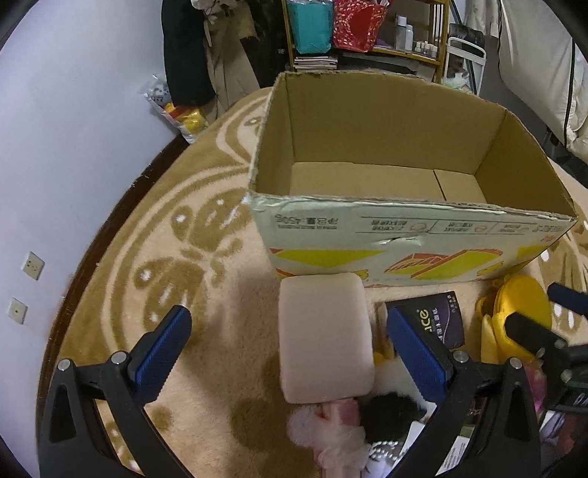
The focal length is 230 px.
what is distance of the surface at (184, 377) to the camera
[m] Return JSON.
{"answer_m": 0.15}

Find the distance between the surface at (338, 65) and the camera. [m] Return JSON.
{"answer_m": 0.83}

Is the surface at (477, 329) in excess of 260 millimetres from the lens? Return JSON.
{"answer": false}

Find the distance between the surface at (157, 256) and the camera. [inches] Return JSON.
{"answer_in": 9}

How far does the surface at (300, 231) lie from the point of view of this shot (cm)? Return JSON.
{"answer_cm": 10}

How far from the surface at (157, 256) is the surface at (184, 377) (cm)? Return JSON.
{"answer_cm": 13}

